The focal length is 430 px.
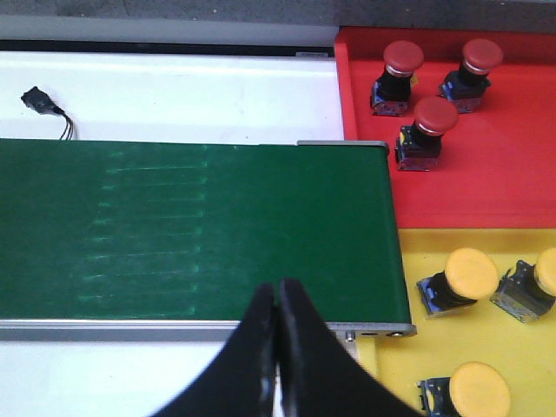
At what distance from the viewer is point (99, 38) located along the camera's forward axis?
499 mm

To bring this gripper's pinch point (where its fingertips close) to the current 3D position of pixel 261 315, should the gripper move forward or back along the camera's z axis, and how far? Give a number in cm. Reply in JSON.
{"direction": "back", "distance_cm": 2.4}

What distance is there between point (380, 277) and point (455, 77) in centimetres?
25.2

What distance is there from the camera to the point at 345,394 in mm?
65

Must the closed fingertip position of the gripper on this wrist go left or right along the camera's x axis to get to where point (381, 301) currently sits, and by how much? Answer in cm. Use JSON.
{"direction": "right", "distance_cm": 7.2}

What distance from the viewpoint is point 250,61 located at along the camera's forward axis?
19.88 inches

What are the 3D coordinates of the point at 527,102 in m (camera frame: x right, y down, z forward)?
(0.283, -0.107, 0.484)

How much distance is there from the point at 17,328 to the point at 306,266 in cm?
20.2

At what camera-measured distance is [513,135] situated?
1.507 ft

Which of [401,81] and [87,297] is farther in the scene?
[401,81]

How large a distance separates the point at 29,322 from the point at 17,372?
7.9 centimetres

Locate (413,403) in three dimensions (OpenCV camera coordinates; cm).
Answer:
(10.6, 15.8, 33.3)

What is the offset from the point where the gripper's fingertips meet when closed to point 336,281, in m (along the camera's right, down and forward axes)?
(0.041, 0.028, 0.193)

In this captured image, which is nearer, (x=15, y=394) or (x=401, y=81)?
(x=15, y=394)

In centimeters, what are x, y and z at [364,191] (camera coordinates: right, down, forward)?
(7.2, -0.6, 34.5)

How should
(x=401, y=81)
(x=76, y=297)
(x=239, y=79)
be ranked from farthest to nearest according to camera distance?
(x=239, y=79) → (x=401, y=81) → (x=76, y=297)

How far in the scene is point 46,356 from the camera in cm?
34.2

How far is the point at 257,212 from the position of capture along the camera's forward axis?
33.3 centimetres

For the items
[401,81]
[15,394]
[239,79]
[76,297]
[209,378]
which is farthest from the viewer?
[239,79]

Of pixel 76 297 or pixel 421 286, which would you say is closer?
pixel 76 297

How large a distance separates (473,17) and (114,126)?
1.287ft

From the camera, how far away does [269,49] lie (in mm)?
513

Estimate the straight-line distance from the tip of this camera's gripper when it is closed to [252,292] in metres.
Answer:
0.19

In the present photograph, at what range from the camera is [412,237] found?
0.38 meters

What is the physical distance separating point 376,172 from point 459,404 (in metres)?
0.17

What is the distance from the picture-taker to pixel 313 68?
504 millimetres

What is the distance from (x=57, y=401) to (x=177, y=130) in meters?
0.27
